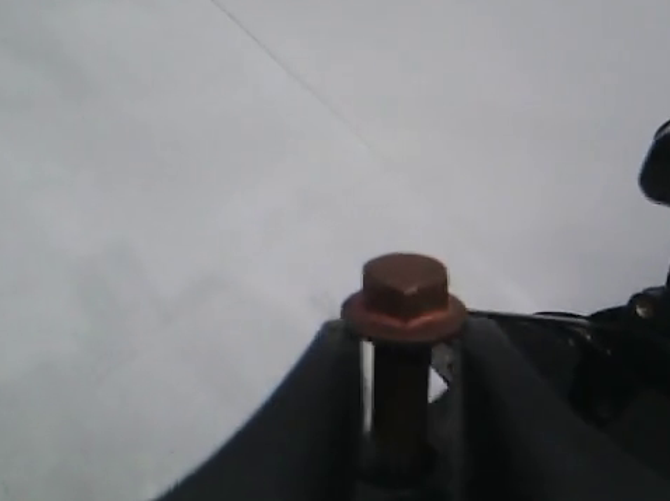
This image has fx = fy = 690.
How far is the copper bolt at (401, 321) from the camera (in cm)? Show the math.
Real size ≈ 3.0 cm
Endpoints: (371, 440), (418, 255)
Size in pixels = √((418 - 371)² + (440 - 255)²) = 191 px
Distance = focal length · real size / size in pixels = 690 · 3.0 / 191 = 10.8 cm
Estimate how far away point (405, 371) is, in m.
0.109
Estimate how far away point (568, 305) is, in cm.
66.5
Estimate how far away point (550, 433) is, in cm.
8.0
